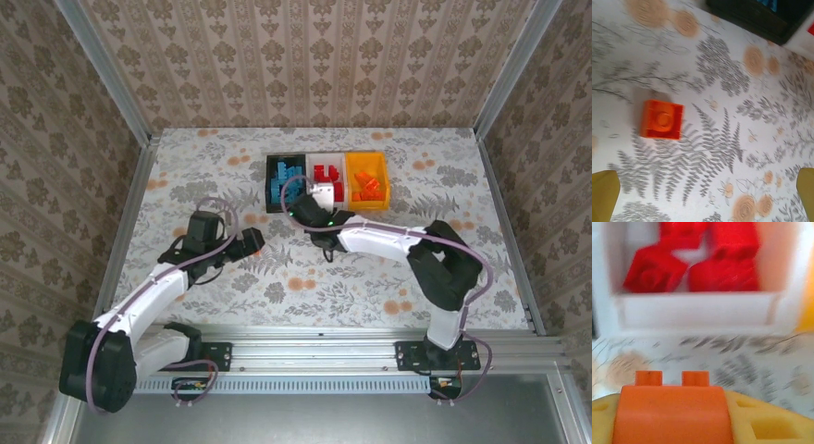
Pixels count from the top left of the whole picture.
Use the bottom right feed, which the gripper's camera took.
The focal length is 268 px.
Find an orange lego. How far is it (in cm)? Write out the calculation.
Pixel: (672, 424)
Endpoints: (615, 420), (730, 420)
Size in the image = 730 - 615 = 115 px
Physical size: about 3.2 cm
Distance from the camera = focal length * physical size / size in the image = 268 * 3.2 / 115 = 7.5 cm
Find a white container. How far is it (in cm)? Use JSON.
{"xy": [700, 312], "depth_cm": 15.4}
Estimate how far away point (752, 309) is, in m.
0.15
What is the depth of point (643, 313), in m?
0.15
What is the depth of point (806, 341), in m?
0.19
